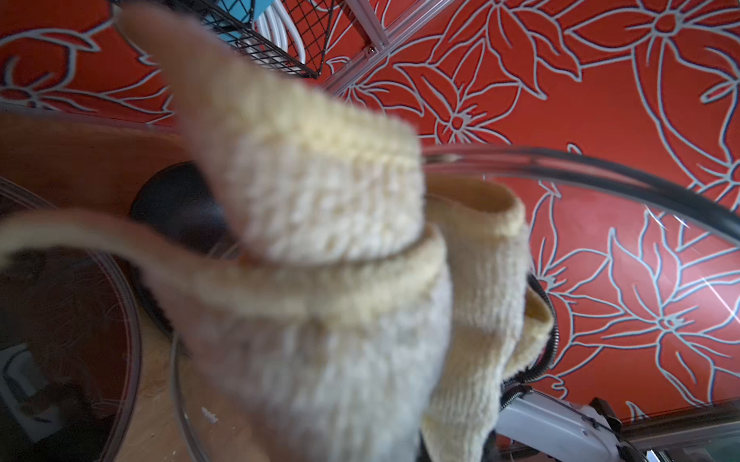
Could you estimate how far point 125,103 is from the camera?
0.42 meters from the camera.
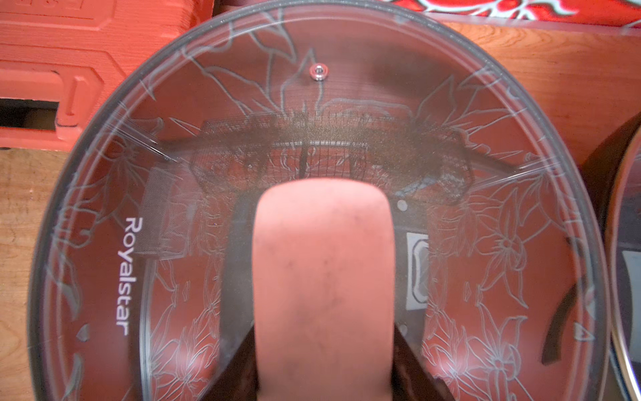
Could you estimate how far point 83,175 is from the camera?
0.12 meters from the camera.
